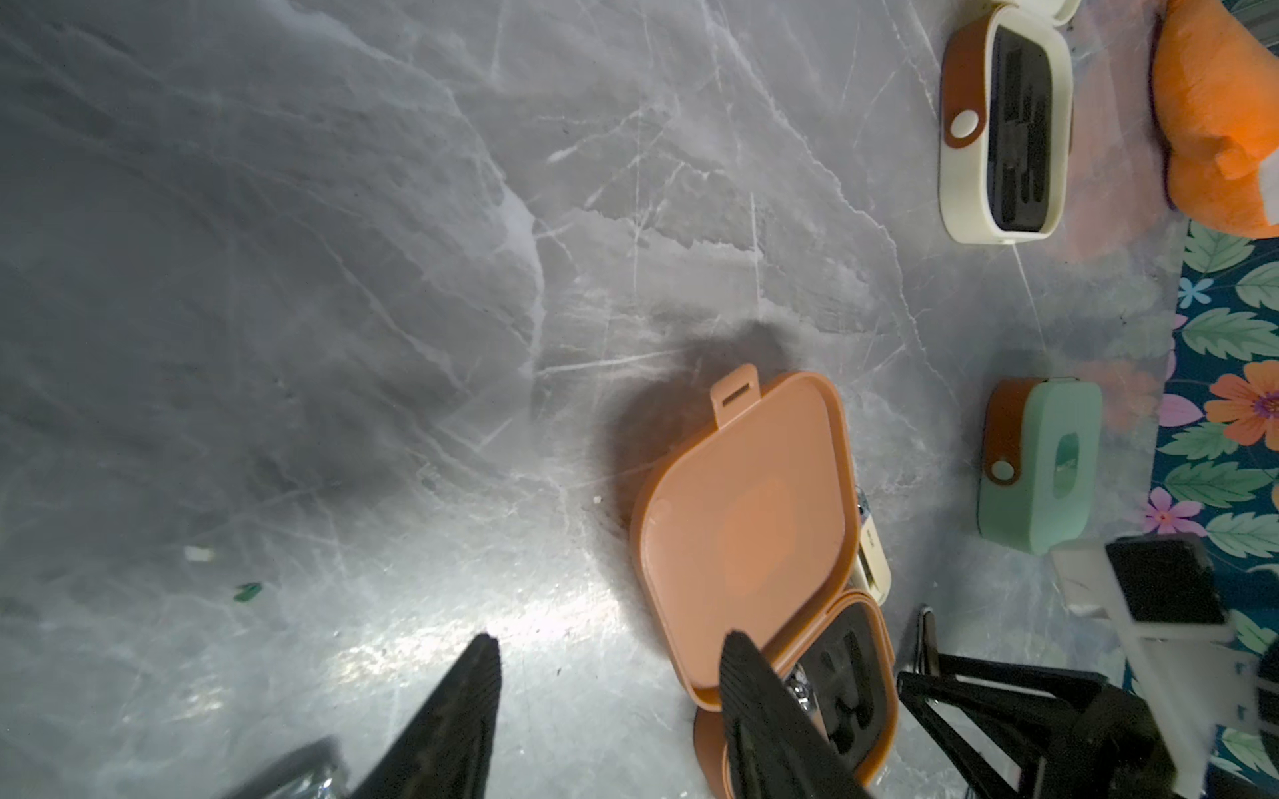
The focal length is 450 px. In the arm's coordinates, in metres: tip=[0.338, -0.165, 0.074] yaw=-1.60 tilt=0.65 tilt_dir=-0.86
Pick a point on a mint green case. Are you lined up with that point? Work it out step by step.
Mint green case: at (1044, 463)
Spot straight below the gripper: (528, 558)
Gap right in the image ≈ 0.329 m
Gap up in the image ≈ 0.004 m
Image right, in the arm's axes = (cos(yaw), sin(yaw)) = (cos(-1.60), sin(-1.60)) = (-0.029, -1.000)
Image up, in the arm's axes = (-sin(yaw), cos(yaw)) = (1.000, -0.029)
Move = gap right × image right + gap up × image up = 0.329 × (-0.029, -1.000) + 0.004 × (1.000, -0.029) = (-0.006, -0.329) m
Target = tip + move = (0.338, -0.165) + (-0.006, -0.329) = (0.332, -0.494) m
Length of the move = √((-0.006)² + (-0.329)²) = 0.329 m
Lined up (within 0.02 m)? 0.329 ≥ 0.02, so no
